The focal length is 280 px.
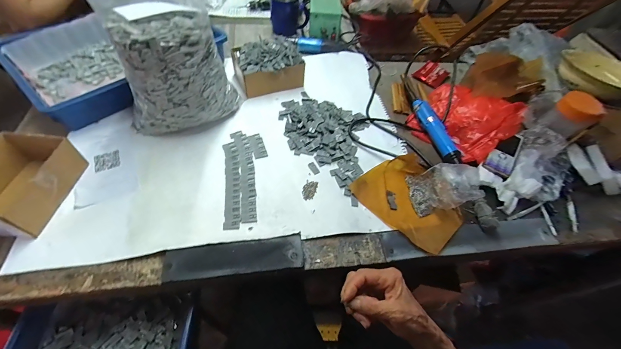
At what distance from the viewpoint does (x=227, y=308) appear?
513 millimetres

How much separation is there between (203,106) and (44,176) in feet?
0.916

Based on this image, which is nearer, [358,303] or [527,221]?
[358,303]

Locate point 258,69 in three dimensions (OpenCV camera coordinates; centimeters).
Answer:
(-12.5, -25.2, 66.2)

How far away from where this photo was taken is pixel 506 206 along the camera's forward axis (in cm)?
54.2

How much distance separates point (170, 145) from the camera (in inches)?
23.32

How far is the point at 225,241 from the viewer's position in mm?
459

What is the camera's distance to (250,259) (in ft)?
1.440

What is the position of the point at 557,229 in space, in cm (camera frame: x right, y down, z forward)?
(47.5, 10.6, 53.1)

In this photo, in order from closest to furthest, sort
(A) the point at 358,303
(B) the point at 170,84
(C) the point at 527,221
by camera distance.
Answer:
1. (A) the point at 358,303
2. (B) the point at 170,84
3. (C) the point at 527,221

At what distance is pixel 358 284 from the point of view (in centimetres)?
34.0

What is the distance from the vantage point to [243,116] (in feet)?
2.152

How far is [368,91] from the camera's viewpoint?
77.0 cm

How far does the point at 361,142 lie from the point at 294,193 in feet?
0.673

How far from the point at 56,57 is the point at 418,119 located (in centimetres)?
91.6

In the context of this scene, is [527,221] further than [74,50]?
No

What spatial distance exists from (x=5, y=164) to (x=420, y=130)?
824 mm

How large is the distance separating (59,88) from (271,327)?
2.384ft

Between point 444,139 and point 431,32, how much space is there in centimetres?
112.2

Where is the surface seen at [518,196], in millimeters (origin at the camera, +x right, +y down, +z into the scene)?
(411, 43, 543)

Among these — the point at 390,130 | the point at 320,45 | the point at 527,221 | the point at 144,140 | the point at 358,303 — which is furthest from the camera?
the point at 320,45

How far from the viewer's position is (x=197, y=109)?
55.4 cm

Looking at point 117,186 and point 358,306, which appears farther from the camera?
point 117,186
